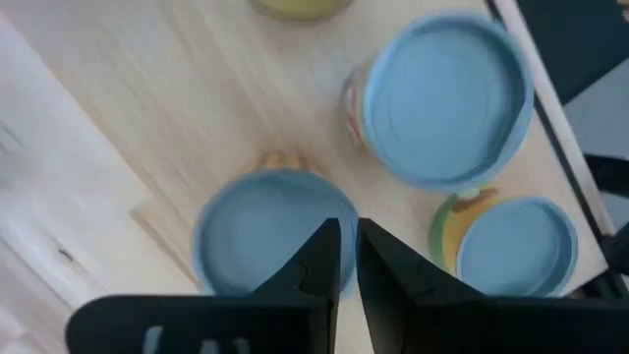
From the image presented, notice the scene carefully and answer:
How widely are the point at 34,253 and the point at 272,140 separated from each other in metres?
0.174

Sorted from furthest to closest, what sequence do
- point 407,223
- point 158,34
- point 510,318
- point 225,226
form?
point 407,223
point 158,34
point 225,226
point 510,318

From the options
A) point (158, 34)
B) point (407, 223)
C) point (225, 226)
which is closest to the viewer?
point (225, 226)

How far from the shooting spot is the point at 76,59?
18.8 centimetres

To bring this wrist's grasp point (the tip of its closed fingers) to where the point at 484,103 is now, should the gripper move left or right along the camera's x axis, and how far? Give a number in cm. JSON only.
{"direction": "right", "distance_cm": 5.4}

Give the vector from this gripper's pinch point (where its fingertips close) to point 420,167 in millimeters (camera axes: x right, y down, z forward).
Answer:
(30, -23, 16)

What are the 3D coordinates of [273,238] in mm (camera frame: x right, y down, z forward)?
(-16, 22, 119)

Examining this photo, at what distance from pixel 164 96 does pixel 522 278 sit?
0.225m

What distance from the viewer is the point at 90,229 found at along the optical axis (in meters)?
0.211

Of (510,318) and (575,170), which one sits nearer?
(510,318)

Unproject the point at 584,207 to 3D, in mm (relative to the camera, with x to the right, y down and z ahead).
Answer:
(182, 19, 217)

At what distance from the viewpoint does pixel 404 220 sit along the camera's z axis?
0.735ft

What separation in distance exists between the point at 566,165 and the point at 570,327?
0.220m

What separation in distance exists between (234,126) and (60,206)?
4.88 inches

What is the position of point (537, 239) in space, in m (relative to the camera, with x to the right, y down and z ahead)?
(0.107, 0.029, 0.155)

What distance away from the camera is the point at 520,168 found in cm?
20.2

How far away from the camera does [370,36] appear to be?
0.653ft

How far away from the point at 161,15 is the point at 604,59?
0.290 m

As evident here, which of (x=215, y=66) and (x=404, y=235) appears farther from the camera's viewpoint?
(x=404, y=235)

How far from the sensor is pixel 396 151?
123mm

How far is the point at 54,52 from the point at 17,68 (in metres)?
0.023

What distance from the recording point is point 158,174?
0.682ft

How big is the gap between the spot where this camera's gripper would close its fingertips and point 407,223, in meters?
0.127

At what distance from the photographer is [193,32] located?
0.625 ft

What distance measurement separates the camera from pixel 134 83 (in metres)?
0.194

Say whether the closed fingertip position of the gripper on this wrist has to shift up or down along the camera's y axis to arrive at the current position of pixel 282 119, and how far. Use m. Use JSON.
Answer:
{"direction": "up", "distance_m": 0.057}

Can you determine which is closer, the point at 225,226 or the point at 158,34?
the point at 225,226
